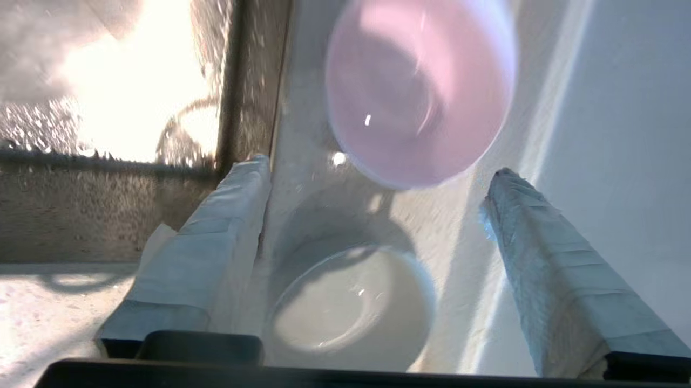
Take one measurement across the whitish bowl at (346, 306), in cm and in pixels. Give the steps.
Actual size ≈ 11.9 cm
Opposite edges: (276, 303), (434, 310)
Apparent size = √((434 − 276)² + (310 − 303)²) = 158 px
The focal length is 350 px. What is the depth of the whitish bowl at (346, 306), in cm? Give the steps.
Depth = focal length × actual size ÷ apparent size = 350 × 11.9 ÷ 158 = 26.4 cm
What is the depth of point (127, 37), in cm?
34.8
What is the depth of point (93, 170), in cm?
34.6
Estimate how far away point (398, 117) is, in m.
0.25
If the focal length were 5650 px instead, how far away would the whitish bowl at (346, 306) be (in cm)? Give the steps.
Depth = focal length × actual size ÷ apparent size = 5650 × 11.9 ÷ 158 = 425.5 cm
